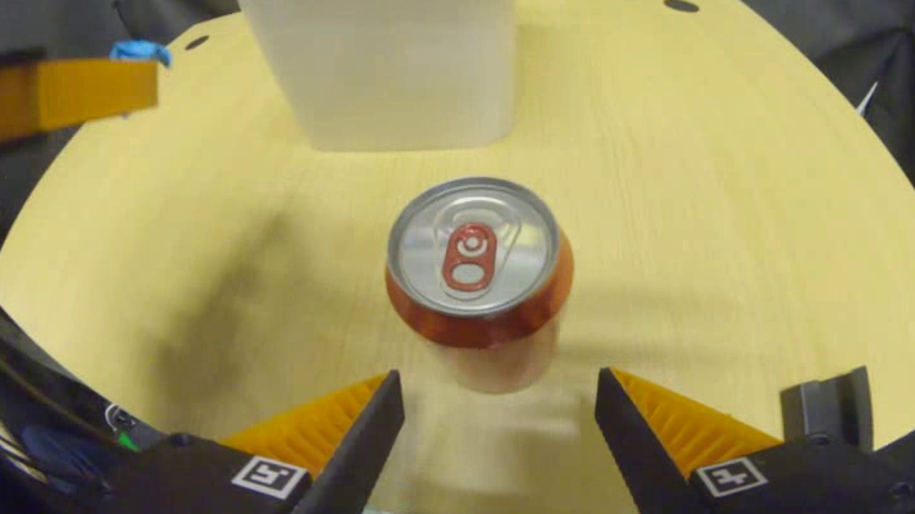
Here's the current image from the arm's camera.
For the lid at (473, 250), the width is 5.3 cm.
